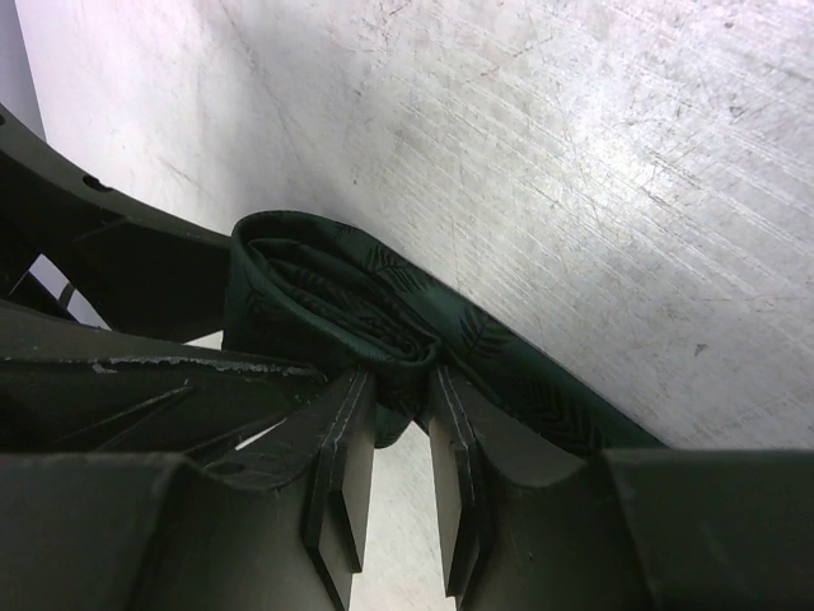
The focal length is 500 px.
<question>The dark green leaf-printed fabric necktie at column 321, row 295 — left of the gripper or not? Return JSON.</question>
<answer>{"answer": true}</answer>
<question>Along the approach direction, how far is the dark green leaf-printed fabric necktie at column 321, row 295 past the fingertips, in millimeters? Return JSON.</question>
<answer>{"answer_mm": 19}</answer>
